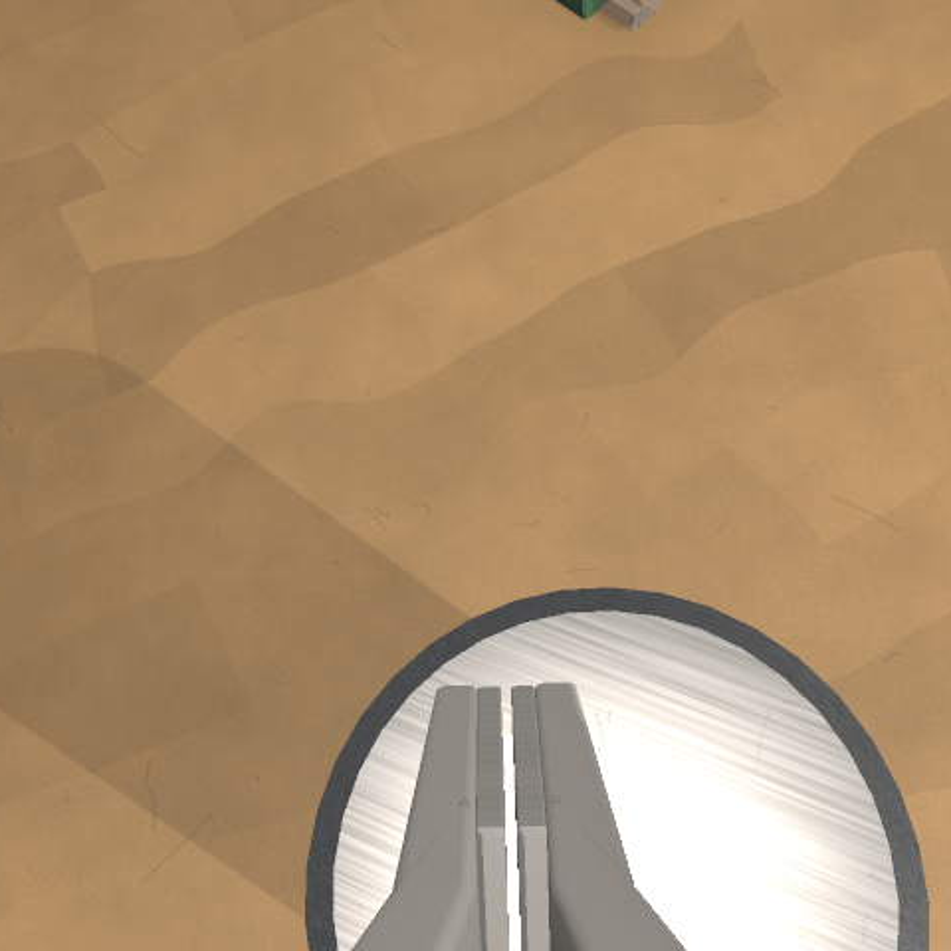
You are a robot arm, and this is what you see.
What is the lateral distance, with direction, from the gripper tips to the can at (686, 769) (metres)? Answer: Something like 0.019 m right.
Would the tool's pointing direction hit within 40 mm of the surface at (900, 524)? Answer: No.
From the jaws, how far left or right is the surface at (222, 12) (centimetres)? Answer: Just about 8.1 cm left.
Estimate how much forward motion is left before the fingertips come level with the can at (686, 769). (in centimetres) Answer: 0.9 cm from the fingertips.
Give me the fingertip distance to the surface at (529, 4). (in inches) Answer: The surface at (529, 4) is 10.6 in away.
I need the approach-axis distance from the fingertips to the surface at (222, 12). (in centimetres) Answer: 26.3 cm forward.
